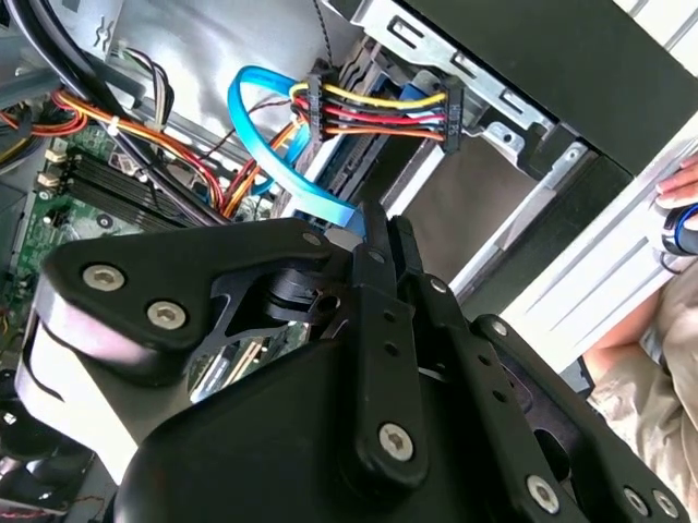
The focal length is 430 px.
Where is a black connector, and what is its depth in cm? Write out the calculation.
Location: (454, 87)
Endpoints: (453, 76), (453, 151)
Apparent size = 151 - 76 = 75 px
True size: about 2.5 cm
Distance from the camera = focal length * true size / apparent size = 430 * 2.5 / 75 = 14.3 cm
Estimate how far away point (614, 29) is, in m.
0.14
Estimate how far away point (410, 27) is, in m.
0.14
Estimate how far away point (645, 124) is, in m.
0.15
